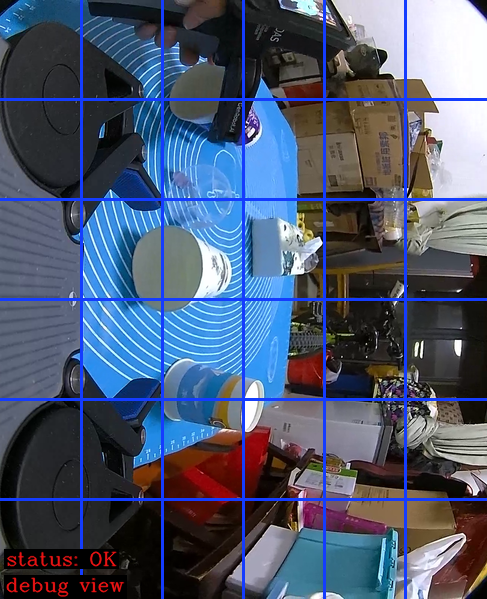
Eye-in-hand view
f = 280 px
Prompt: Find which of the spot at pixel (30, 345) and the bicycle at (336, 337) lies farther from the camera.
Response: The bicycle at (336, 337) is further away.

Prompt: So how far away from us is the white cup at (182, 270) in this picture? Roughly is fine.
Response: Roughly 8 in.

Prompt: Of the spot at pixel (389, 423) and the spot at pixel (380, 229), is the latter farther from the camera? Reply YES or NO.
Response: YES

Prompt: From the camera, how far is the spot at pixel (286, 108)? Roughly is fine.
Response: Roughly 41 in from the viewpoint.

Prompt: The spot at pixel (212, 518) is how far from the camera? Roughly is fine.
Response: About 25 in from the camera.

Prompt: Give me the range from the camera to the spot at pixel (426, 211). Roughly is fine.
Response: That's 65 in.

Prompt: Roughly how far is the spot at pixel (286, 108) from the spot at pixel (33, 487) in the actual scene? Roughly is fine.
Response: Close to 55 in.

